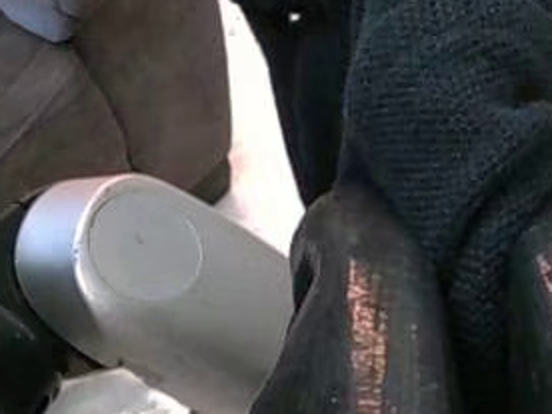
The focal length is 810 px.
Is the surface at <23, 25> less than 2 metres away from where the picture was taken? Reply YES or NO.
YES
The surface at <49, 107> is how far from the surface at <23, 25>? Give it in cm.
8.2 centimetres
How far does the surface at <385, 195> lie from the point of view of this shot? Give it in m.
0.075 metres
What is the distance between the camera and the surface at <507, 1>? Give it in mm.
83 millimetres
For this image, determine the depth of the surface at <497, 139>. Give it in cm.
7.0 centimetres
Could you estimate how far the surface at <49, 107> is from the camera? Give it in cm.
85.2 centimetres
